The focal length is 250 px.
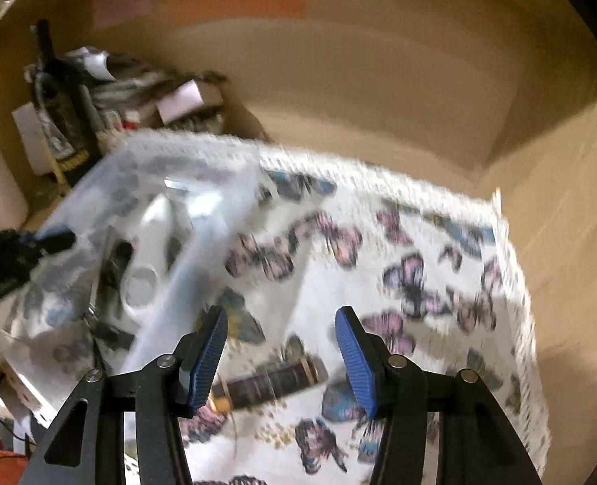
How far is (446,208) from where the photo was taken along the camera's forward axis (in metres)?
0.300

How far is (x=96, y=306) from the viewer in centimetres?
16.6

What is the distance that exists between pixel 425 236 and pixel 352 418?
0.215 meters

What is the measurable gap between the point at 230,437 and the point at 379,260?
0.208 metres

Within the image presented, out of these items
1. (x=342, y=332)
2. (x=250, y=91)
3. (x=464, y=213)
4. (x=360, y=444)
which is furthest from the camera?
(x=250, y=91)

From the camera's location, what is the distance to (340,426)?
0.147m

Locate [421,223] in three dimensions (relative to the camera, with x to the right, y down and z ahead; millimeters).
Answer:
(154, -25, 289)

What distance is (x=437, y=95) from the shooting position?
27.2 centimetres

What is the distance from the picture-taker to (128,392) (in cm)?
5.8

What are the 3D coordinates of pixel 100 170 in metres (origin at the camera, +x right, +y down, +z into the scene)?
(-0.201, -0.077, 0.194)

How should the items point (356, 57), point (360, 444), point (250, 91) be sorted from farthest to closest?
point (250, 91), point (356, 57), point (360, 444)

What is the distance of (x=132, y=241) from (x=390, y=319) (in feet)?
0.872

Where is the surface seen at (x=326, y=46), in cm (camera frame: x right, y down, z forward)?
(4.2, -25.9, 26.1)

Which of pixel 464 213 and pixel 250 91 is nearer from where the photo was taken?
pixel 464 213

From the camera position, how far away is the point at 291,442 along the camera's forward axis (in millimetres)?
137

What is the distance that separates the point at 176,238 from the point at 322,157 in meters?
0.202

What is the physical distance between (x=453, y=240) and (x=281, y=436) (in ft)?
0.933

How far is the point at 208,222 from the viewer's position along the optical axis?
0.166 meters

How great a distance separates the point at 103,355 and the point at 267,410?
0.145 metres

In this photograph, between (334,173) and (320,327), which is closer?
(320,327)

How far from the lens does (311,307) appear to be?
8.24 inches

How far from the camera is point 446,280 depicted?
0.787ft

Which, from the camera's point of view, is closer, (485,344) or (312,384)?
(312,384)
